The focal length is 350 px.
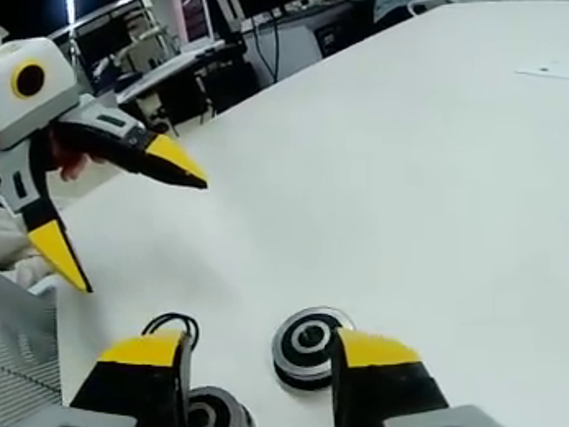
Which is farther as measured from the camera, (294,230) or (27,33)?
(27,33)

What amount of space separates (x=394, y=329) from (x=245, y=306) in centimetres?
9.6

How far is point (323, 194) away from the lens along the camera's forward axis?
29.2 cm

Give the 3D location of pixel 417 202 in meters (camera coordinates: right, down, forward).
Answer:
(0.097, -0.006, 0.241)

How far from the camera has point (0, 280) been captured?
0.248m

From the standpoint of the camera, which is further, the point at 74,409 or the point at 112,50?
the point at 112,50

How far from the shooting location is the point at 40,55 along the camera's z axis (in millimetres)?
172

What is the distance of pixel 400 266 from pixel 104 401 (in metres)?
0.173

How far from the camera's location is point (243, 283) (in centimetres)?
23.7

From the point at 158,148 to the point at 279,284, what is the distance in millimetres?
121

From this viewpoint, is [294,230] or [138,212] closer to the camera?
[294,230]

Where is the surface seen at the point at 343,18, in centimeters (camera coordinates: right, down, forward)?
(39.0, -116.8, 186.9)

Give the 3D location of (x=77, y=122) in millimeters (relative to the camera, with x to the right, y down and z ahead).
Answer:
(-151, -64, 216)

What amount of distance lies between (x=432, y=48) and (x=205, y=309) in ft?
1.863

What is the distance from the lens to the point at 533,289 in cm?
14.8

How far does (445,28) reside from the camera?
623mm

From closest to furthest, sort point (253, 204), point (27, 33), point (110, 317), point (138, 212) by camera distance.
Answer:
point (110, 317) < point (253, 204) < point (138, 212) < point (27, 33)

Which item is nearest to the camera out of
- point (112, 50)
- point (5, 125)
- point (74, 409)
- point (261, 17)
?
point (74, 409)

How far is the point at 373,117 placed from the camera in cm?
38.3

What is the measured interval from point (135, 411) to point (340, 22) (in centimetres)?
219.4

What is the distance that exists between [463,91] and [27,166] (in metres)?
0.441

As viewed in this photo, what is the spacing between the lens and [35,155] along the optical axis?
0.669 feet

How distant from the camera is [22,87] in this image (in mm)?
171
